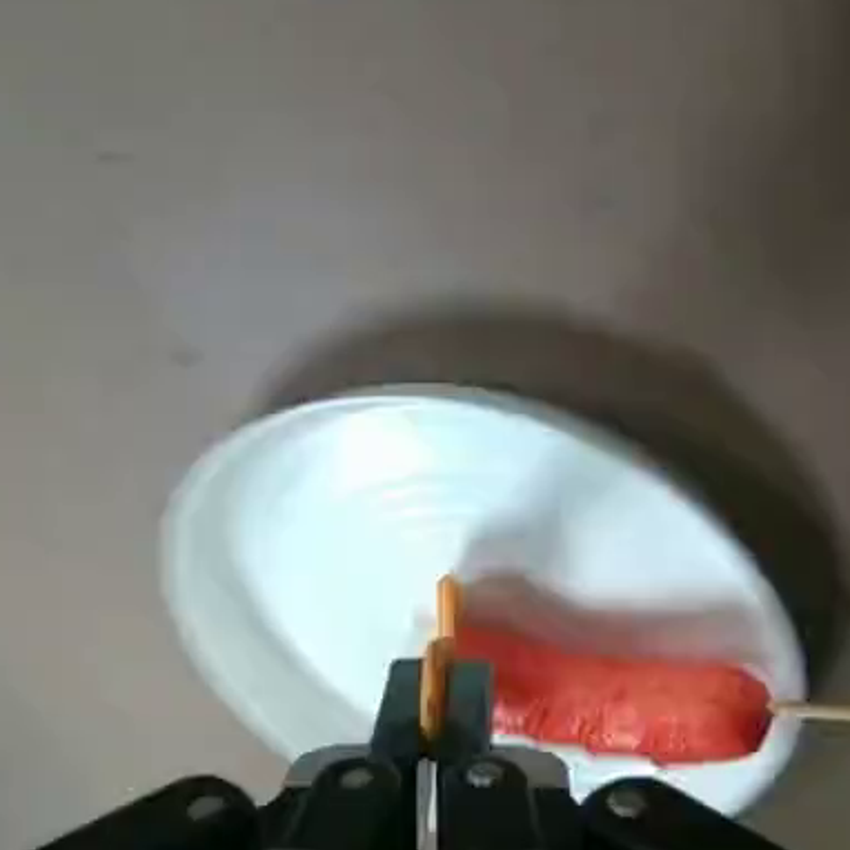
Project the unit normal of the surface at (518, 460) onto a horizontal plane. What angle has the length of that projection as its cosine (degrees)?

82°

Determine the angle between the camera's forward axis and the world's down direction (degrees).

41°

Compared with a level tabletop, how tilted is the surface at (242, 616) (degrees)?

32°

